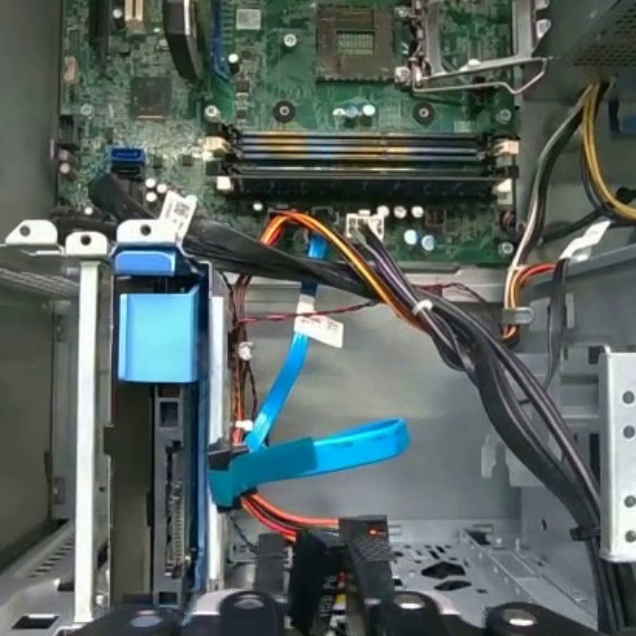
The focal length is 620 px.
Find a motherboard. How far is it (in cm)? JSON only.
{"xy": [237, 78], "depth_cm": 32.8}
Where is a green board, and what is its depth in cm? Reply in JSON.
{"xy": [274, 2], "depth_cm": 33.1}
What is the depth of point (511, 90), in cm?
31.0
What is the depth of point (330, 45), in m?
0.328
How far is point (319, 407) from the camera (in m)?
0.339
